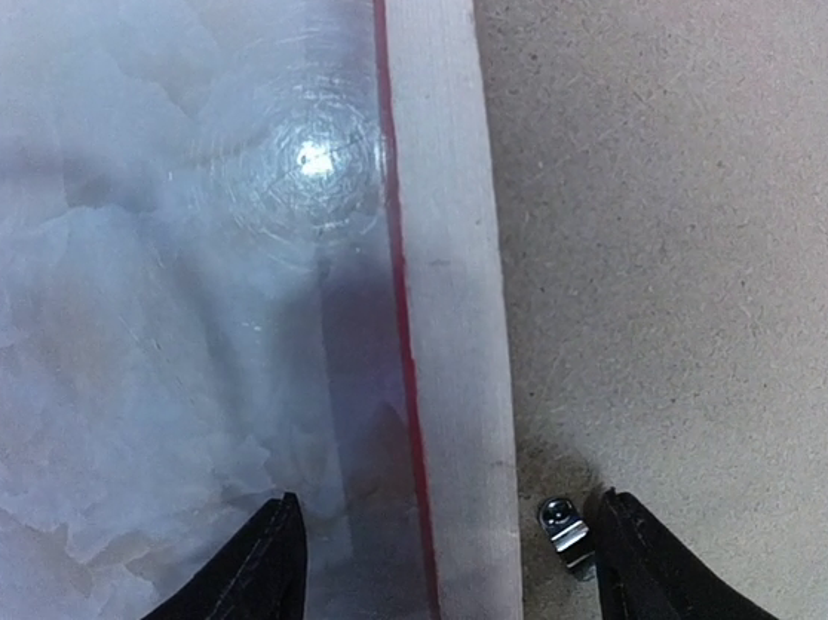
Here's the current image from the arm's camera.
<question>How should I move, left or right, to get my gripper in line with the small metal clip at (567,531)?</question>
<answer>right</answer>
